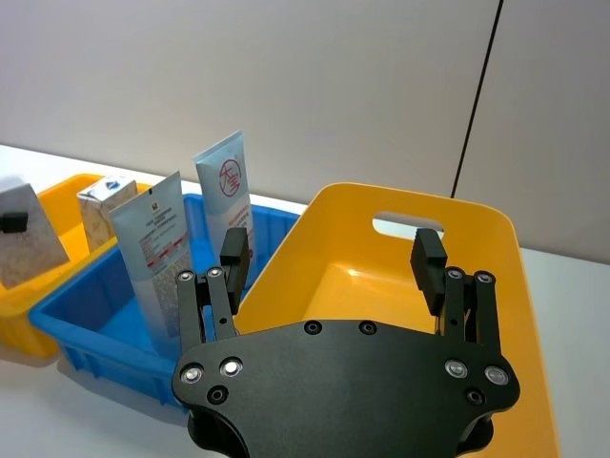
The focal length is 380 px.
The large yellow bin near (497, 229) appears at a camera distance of 37 centimeters.
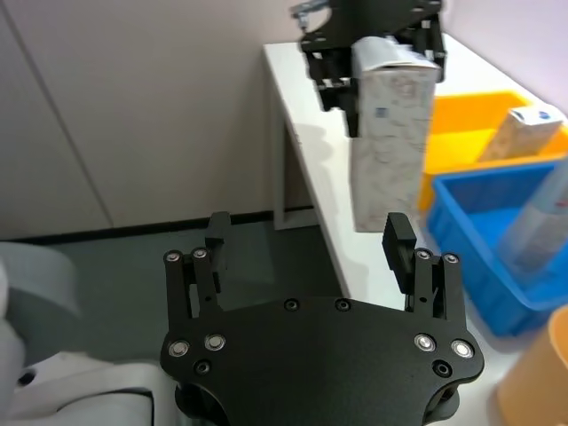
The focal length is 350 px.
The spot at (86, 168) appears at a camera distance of 112 centimeters.
